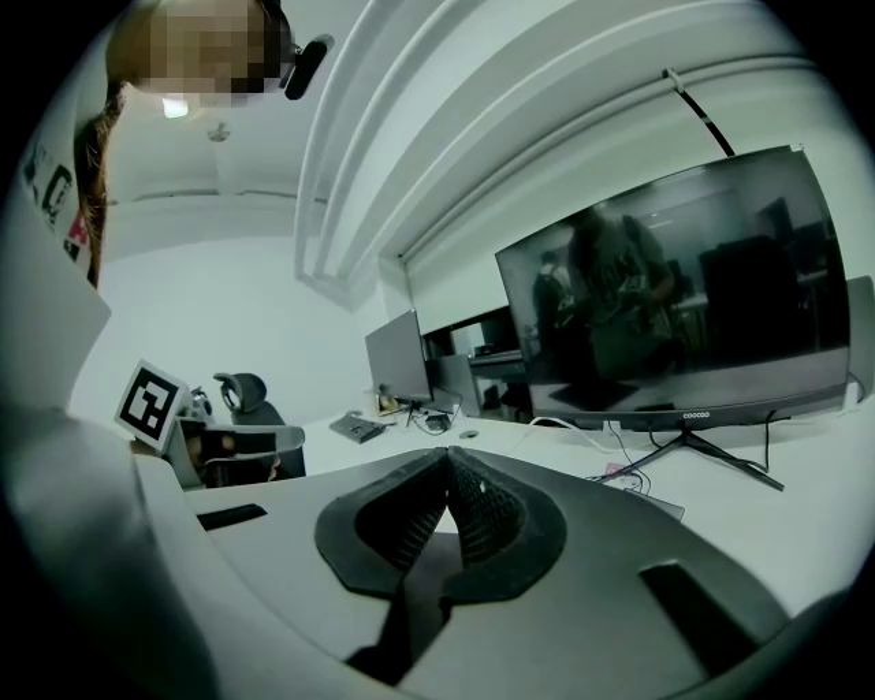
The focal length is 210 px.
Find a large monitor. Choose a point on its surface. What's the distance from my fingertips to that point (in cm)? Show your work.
Where the fingertips would meet: at (431, 445), depth ≈ 10.7 cm
Large monitor: at (397, 358), depth ≈ 91.4 cm
Forward = object depth - fingertip depth = 91.4 - 10.7 = 80.7 cm
Right of the fingertips ≈ -20.5 cm
Down from the fingertips ≈ -0.6 cm
Distance = sqrt(forward^2 + right^2 + down^2) = sqrt(80.7^2 + (-20.5)^2 + (-0.6)^2) = 83.3 cm
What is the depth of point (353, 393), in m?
1.82
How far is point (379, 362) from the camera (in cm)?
108.0
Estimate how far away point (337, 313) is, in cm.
183.9
